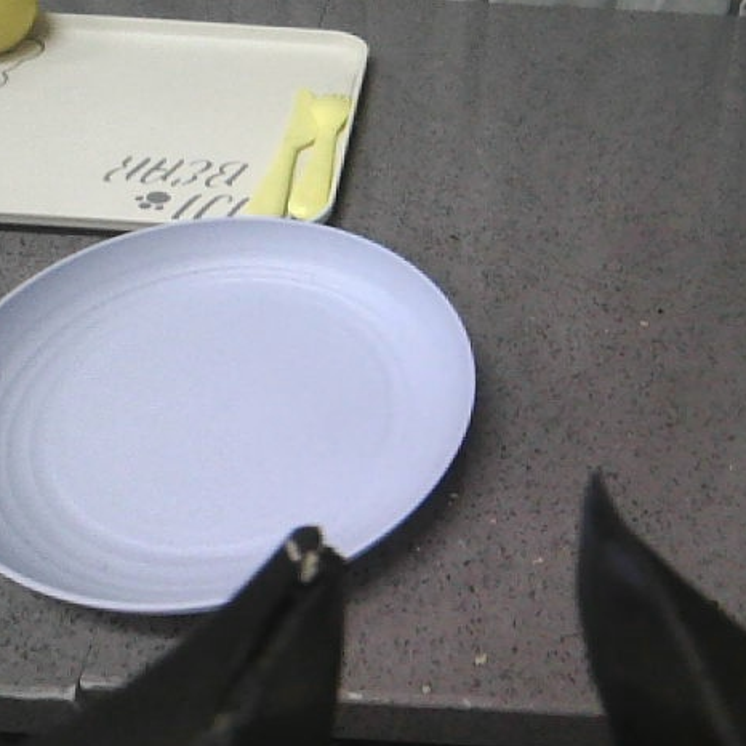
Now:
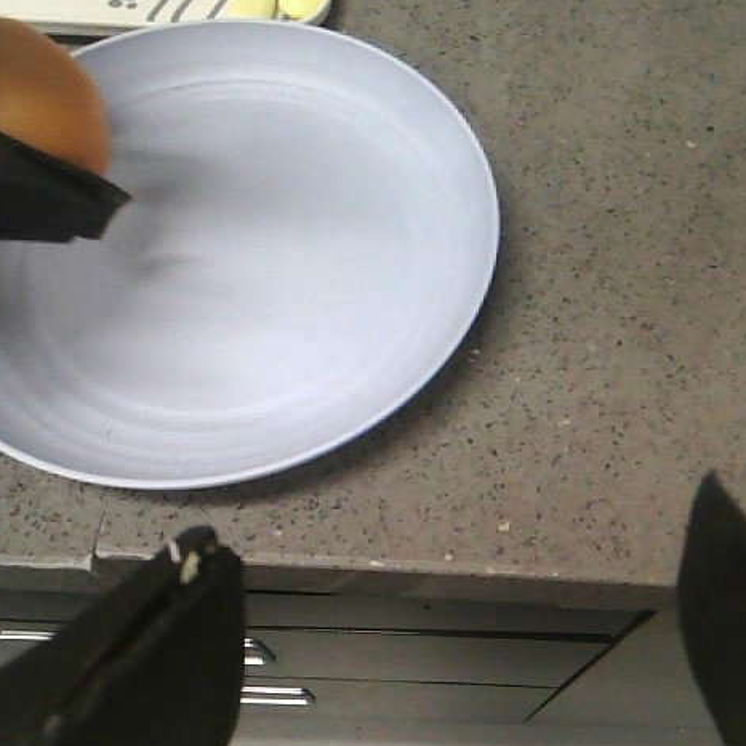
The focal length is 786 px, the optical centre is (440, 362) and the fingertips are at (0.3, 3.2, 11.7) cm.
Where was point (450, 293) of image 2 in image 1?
[430, 444]
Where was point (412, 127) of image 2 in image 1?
[399, 304]
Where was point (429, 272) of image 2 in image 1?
[412, 425]
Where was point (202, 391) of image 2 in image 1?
[193, 530]
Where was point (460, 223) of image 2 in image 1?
[440, 382]
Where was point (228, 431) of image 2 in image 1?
[215, 565]
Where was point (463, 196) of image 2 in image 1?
[443, 359]
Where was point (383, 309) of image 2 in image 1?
[368, 457]
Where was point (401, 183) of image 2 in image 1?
[388, 351]
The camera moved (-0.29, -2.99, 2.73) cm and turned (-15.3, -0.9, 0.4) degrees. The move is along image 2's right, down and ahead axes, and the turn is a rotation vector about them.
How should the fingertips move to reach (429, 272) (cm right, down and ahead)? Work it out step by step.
Same point in image 1: (412, 425)
Lens distortion: small
With the camera's turn undone = (412, 425) rotated by (15.3, 0.9, -0.4) degrees = (424, 213)
Shift in y = 213 - 272 = -59 px
Pixels from centre = 213 - 362 = -149 px
Depth = (focal length × move down - pixels from centre × move ahead) / shift = (786 × (-2.99) - (-149) × 2.73) / (-59) = (-2350.14 - (-406.77)) / (-59) = -1943.37 / (-59) = 32.9 cm
Right of the camera = (x - centre x) × depth / focal length = (429 - 440) × 32.9 / 786 = -0.5 cm
Down from the camera = (y - centre y) × depth / focal length = (272 - 362) × 32.9 / 786 = -3.8 cm
From the fingertips = (right, down, depth) - fingertips = (-0.5, -3.8, 32.9) - (0.3, 3.2, 11.7) = (-0.8, -7.0, 21.2) cm
Between the fingers? no
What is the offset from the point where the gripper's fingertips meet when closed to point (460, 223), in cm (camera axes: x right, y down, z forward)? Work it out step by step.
Same point in image 1: (440, 382)
Lens distortion: small
With the camera's turn undone = (440, 382) rotated by (15.3, 0.9, -0.4) degrees = (452, 168)
Shift in y = 168 - 223 = -55 px
Pixels from centre = 168 - 362 = -194 px
Depth = (focal length × move down - pixels from centre × move ahead) / shift = (786 × (-2.99) - (-194) × 2.73) / (-55) = (-2350.14 - (-529.62)) / (-55) = -1820.52 / (-55) = 33.1 cm
Right of the camera = (x - centre x) × depth / focal length = (460 - 440) × 33.1 / 786 = 0.8 cm
Down from the camera = (y - centre y) × depth / focal length = (223 - 362) × 33.1 / 786 = -5.9 cm
From the fingertips = (right, down, depth) - fingertips = (0.8, -5.9, 33.1) - (0.3, 3.2, 11.7) = (0.5, -9.1, 21.4) cm
Between the fingers? no
